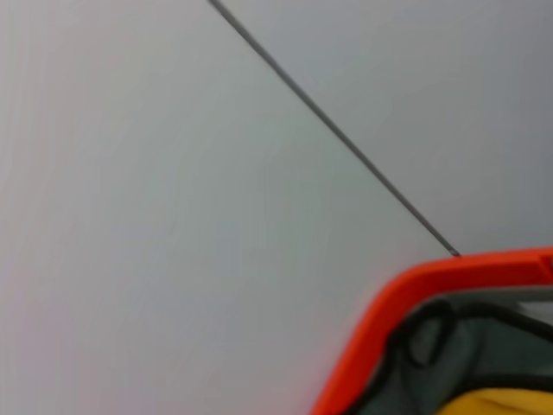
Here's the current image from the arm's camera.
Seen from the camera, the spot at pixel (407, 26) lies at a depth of 34 cm.
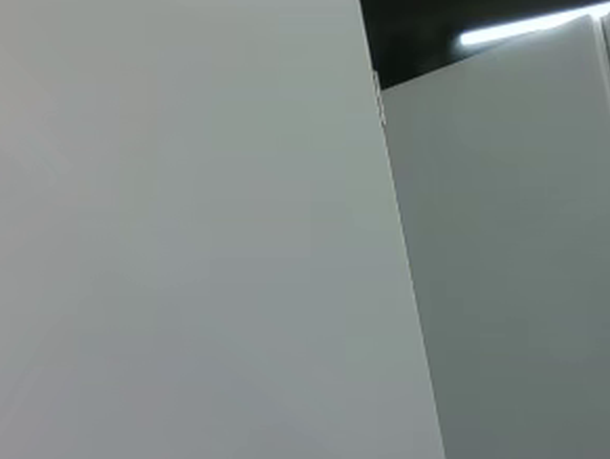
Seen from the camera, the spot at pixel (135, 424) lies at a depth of 87 cm.
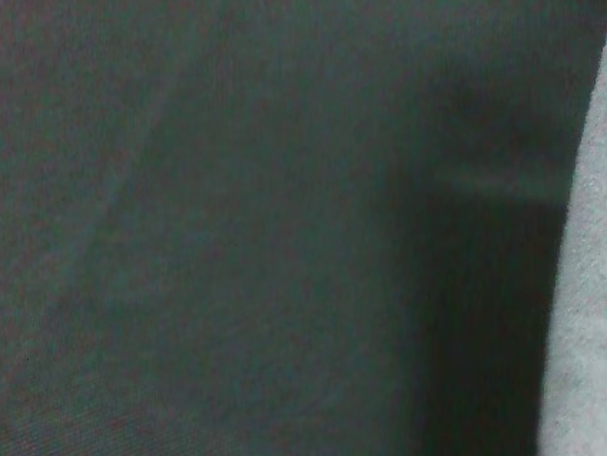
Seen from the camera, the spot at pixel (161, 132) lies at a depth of 41 cm.
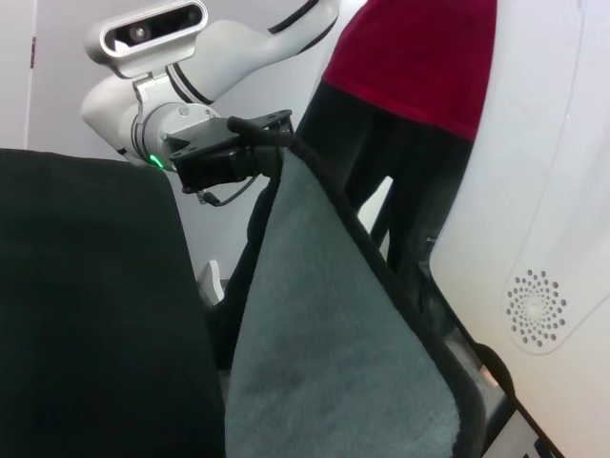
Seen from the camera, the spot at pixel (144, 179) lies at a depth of 87 cm.
